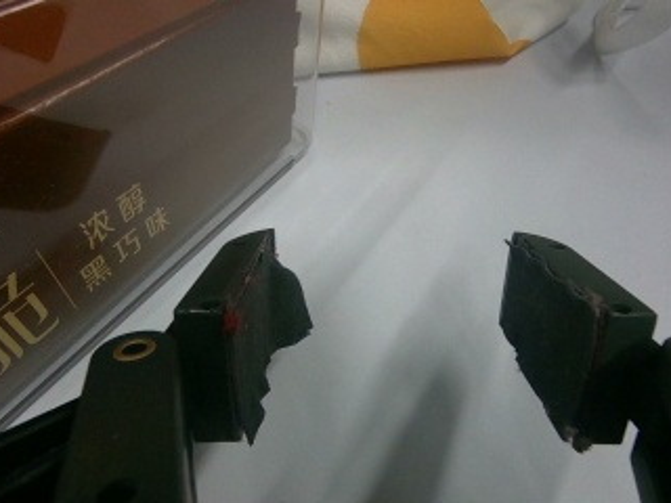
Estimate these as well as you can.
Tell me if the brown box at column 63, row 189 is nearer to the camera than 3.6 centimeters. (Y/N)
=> N
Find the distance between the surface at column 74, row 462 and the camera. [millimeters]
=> 49 millimeters from the camera.
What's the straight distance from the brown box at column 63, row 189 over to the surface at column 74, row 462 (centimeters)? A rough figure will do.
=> I get 5 centimeters.
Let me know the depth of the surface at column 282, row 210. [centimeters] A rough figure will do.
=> The depth is 15 centimeters.
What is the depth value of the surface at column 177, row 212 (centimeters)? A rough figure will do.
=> The camera is 12 centimeters from the surface at column 177, row 212.
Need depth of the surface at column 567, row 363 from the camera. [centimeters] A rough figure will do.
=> Looks like 7 centimeters.
